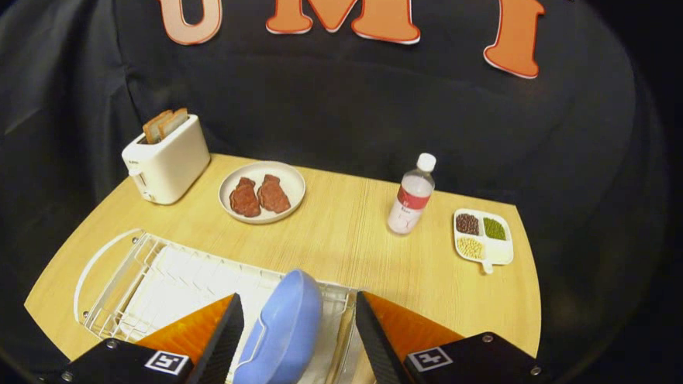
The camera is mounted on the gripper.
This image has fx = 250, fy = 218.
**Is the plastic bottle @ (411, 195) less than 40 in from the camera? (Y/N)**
Y

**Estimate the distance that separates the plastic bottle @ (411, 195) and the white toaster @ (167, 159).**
about 19.1 in

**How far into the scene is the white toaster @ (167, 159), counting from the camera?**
about 17.2 in

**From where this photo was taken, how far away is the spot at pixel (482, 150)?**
about 22.1 in

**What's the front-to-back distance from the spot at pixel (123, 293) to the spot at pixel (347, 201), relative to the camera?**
about 10.2 in

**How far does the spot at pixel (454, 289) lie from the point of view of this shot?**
about 15.7 in

